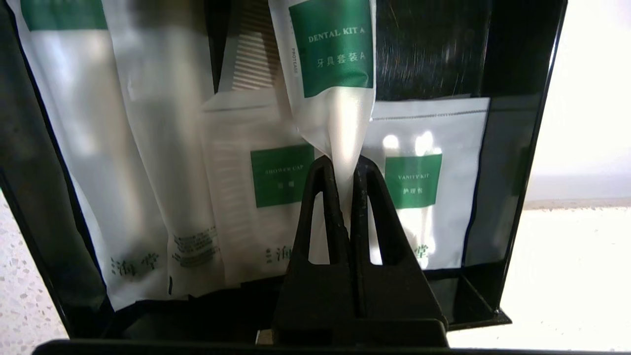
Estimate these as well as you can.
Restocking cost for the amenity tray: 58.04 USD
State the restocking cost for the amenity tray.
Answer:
58.04 USD
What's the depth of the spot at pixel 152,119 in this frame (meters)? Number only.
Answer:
0.131
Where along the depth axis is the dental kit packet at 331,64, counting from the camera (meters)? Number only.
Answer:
0.103
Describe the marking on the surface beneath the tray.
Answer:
Small speckles on a pale background.
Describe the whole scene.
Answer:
A black gripper is holding a pale packet with a green label above a glossy black tray. Several other frosted white packets, some with green labels, lie in the tray. The tray rests on a light speckled surface.
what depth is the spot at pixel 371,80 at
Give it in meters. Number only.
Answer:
0.107
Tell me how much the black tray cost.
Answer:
Can't tell from the photo.
